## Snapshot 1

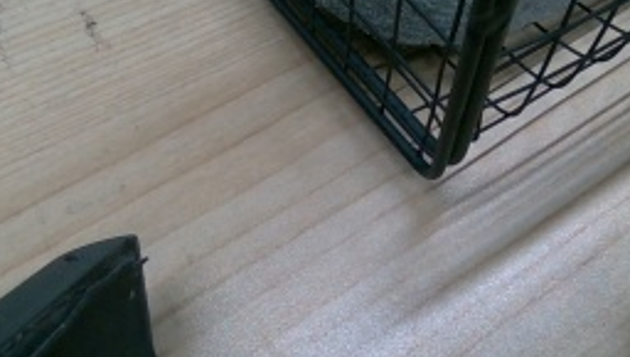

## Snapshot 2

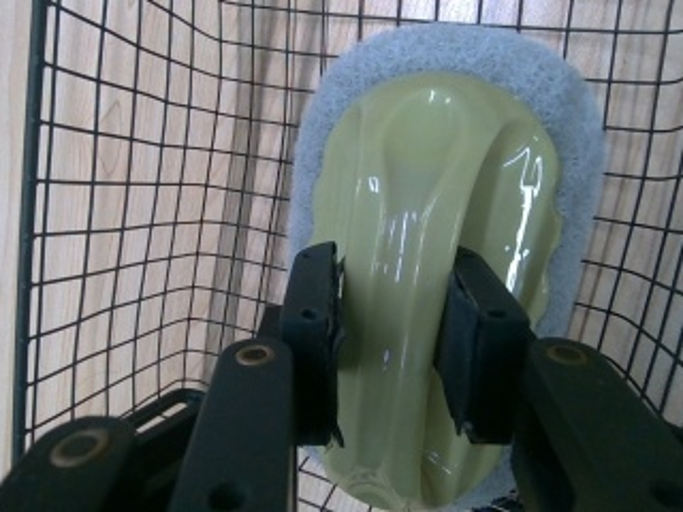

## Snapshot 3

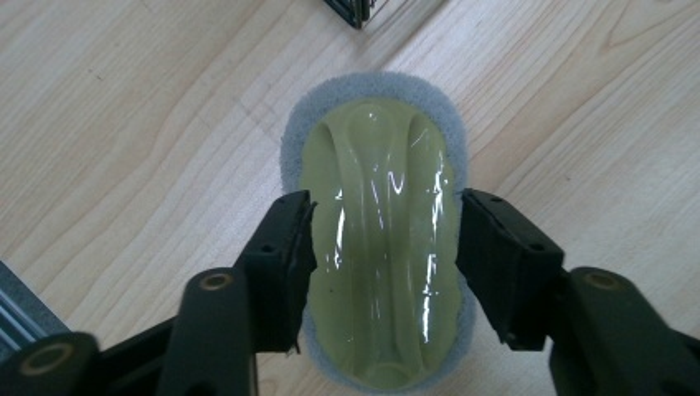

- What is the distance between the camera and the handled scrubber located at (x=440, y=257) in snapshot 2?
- The image puts the handled scrubber located at (x=440, y=257) in snapshot 2 at a depth of 8.7cm.
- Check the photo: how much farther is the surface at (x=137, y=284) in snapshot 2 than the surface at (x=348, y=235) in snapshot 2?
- The surface at (x=137, y=284) in snapshot 2 is farther from the camera than the surface at (x=348, y=235) in snapshot 2 by 10.2cm.
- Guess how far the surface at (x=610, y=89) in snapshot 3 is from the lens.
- The distance from the camera to the surface at (x=610, y=89) in snapshot 3 is 16.3cm.
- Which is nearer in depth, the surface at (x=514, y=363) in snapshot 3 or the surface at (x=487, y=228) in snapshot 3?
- Measured from the camera, the closer of the surface at (x=514, y=363) in snapshot 3 and the surface at (x=487, y=228) in snapshot 3 is the surface at (x=487, y=228) in snapshot 3.
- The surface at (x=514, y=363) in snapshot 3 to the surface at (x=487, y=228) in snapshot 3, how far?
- The direct distance between the surface at (x=514, y=363) in snapshot 3 and the surface at (x=487, y=228) in snapshot 3 works out to 11.8cm.
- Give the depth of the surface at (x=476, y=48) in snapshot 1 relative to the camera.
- The camera is separated from the surface at (x=476, y=48) in snapshot 1 by 7.7cm.
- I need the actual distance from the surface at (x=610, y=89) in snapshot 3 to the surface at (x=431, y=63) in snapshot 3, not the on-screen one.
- The real-world distance between the surface at (x=610, y=89) in snapshot 3 and the surface at (x=431, y=63) in snapshot 3 is approximately 8.2cm.
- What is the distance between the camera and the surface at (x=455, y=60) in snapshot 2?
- The camera is separated from the surface at (x=455, y=60) in snapshot 2 by 10.7cm.
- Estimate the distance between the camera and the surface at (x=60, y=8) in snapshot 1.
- By my estimate, the surface at (x=60, y=8) in snapshot 1 is 14.7cm from the camera.
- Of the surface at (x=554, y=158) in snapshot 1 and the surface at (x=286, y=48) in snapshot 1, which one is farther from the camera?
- Between the surface at (x=286, y=48) in snapshot 1 and the surface at (x=554, y=158) in snapshot 1, the greater distance from the camera belongs to the surface at (x=286, y=48) in snapshot 1.
